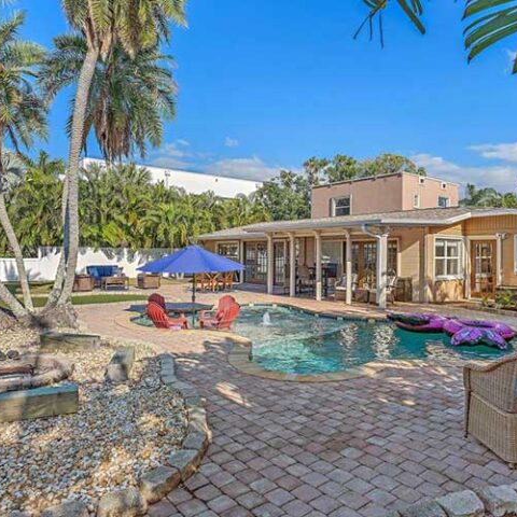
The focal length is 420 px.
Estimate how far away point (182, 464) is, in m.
3.695
